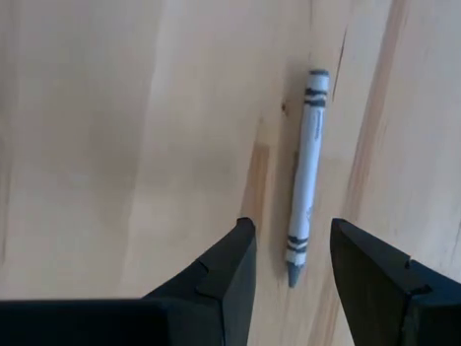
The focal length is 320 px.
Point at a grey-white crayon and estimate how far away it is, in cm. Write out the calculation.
Position in the image: (304, 186)
Edges: (292, 287), (319, 70)
Span in the image = √((319 − 292)² + (287 − 70)²) = 219 px
Actual span ≈ 9.3 cm
Depth = focal length × actual span / span in the image = 320 × 9.3 / 219 = 13.6 cm
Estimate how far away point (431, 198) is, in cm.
14.6
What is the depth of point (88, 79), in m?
0.12
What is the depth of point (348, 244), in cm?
8.8
